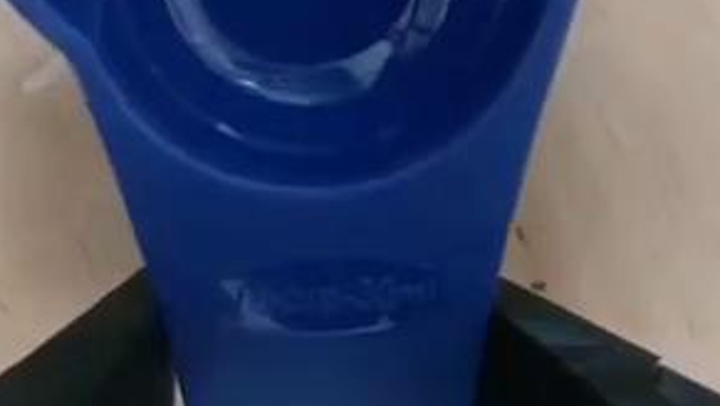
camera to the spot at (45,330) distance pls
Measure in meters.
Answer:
0.111 meters
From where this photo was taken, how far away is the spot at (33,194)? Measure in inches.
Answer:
4.2 inches
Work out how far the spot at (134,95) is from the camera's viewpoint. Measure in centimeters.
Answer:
7.7 centimeters
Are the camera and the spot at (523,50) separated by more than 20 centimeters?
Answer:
nope
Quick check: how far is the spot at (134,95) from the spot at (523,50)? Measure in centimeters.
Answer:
3.8 centimeters
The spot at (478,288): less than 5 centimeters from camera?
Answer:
nope
